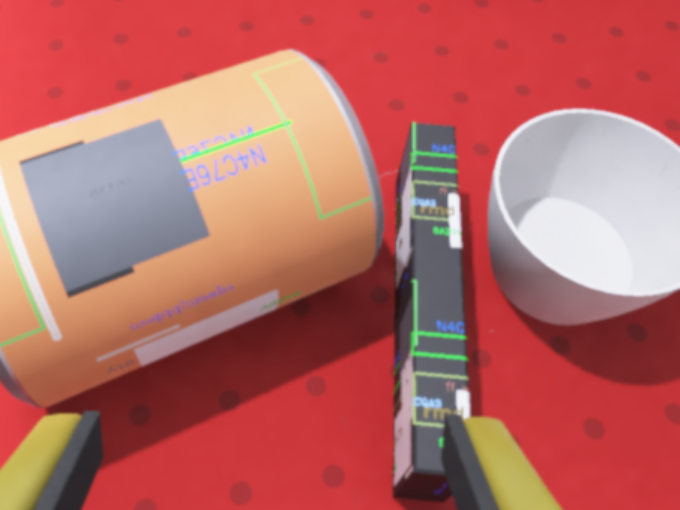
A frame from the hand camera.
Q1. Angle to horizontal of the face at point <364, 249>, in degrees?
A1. 81

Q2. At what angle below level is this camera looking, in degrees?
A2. 61

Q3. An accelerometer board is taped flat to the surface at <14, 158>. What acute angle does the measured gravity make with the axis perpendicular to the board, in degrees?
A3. 18

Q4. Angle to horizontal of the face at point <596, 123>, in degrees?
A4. 84

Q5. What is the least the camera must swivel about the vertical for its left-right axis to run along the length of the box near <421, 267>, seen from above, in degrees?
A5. 87

